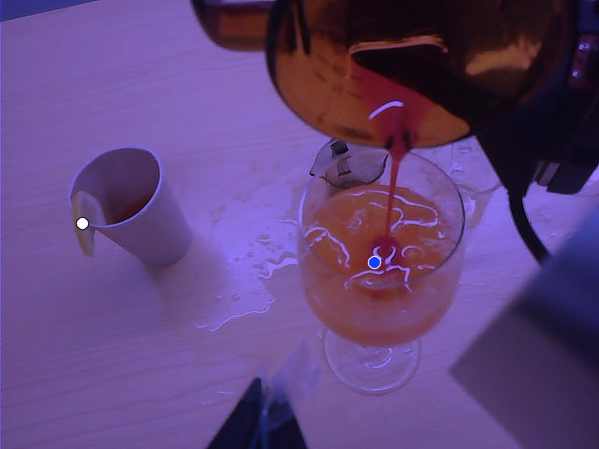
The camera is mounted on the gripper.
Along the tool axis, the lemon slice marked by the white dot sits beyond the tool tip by 19.1 cm.
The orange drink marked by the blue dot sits 10.5 cm from the gripper's fingertips.
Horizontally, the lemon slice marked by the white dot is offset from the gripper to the left.
